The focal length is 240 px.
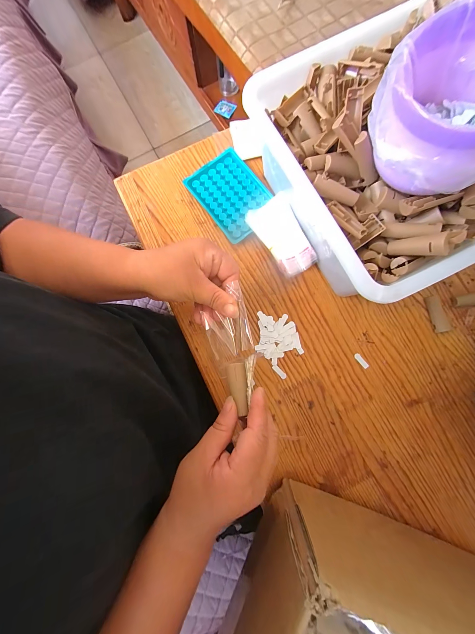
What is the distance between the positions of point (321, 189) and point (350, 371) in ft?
0.752

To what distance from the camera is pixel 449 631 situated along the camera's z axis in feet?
0.503

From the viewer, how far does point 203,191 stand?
36.7cm

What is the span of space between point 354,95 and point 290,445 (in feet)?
1.284

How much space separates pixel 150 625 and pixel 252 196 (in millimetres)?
472

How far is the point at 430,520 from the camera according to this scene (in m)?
0.289

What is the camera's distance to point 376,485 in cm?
29.7

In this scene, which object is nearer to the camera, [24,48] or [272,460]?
[272,460]

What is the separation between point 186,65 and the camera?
79.6 centimetres

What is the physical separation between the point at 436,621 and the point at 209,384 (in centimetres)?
26.4

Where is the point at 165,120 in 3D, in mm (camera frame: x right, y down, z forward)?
(-316, -861, 1041)

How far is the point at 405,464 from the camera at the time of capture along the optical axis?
29.9 cm

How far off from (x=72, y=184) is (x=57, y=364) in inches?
20.65

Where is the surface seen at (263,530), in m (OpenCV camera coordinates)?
(0.028, 0.231, 0.257)

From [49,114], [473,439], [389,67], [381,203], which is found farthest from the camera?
[49,114]

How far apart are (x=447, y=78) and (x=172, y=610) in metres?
0.513

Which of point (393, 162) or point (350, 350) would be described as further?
point (350, 350)

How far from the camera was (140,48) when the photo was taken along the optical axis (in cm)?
111.0

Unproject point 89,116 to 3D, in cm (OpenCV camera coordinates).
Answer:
(-71.7, -97.3, 115.3)

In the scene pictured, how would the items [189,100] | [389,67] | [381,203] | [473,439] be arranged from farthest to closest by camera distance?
1. [189,100]
2. [473,439]
3. [381,203]
4. [389,67]

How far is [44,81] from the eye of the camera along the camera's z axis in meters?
0.630

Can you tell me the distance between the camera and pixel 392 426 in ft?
1.005

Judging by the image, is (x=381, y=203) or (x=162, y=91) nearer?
(x=381, y=203)
